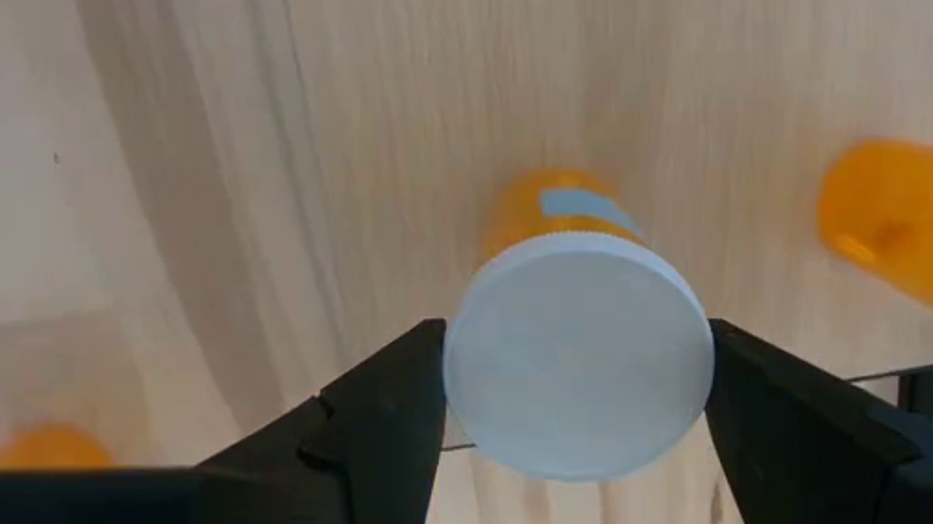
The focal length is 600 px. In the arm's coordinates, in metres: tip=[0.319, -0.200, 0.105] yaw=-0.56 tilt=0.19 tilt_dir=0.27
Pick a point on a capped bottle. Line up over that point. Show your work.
Capped bottle: pixel (578, 347)
Going straight down, the gripper lands at: (580, 340)
Error right in the image ≈ -0.003 m
Error up in the image ≈ 0.004 m
Image right, in the arm's axes = (cos(yaw), sin(yaw)) = (cos(-0.56), sin(-0.56)) = (0.847, -0.531)
Image up, in the arm's axes = (-sin(yaw), cos(yaw)) = (0.531, 0.847)
Move = error right × image right + error up × image up = -0.003 × (0.847, -0.531) + 0.004 × (0.531, 0.847) = (0.000, 0.005) m
Target = tip + move = (0.319, -0.200) + (0.000, 0.005) = (0.319, -0.195) m
Length of the move = √(0.000² + 0.005²) = 0.005 m
Lined up already (within 0.02 m)? 0.005 < 0.02, so yes
